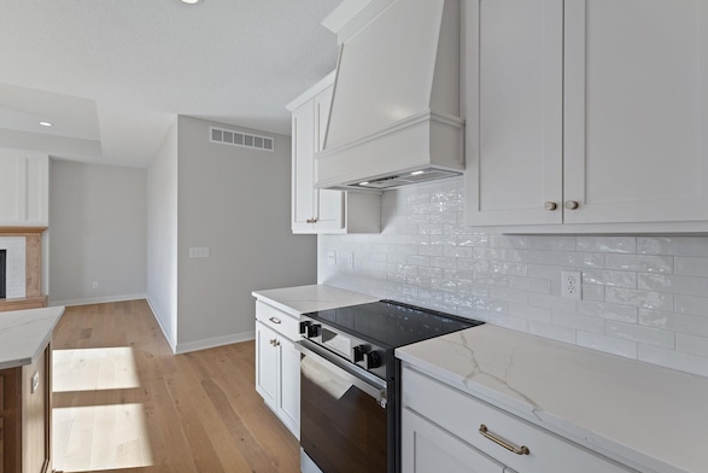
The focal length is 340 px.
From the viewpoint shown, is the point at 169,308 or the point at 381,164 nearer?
the point at 381,164

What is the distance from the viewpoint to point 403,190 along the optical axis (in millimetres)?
2162

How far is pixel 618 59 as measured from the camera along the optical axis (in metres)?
1.00

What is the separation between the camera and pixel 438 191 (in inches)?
76.2

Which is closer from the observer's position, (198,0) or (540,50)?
(540,50)

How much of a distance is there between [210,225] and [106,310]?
10.7 ft

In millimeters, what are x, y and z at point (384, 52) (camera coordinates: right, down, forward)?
(151, -911, 1664)

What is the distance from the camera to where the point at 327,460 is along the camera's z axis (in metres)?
1.70

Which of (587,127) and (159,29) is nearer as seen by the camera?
(587,127)

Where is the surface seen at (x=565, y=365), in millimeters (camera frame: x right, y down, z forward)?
(748, 454, 1187)

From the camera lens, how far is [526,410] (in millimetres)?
926

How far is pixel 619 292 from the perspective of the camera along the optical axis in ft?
4.14

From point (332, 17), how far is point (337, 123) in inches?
25.5

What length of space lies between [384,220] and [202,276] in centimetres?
264

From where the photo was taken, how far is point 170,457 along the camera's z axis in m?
2.13

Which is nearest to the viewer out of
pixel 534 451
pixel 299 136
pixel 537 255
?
pixel 534 451

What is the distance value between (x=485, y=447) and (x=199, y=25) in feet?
8.51

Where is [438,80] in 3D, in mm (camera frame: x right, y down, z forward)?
(356, -657, 1409)

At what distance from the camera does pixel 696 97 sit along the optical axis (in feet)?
2.81

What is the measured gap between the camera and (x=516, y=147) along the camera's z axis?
4.12 ft

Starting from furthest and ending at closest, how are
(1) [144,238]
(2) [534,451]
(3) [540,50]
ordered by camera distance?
1. (1) [144,238]
2. (3) [540,50]
3. (2) [534,451]

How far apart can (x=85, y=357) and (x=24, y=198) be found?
10.7ft

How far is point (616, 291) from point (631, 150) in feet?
1.88
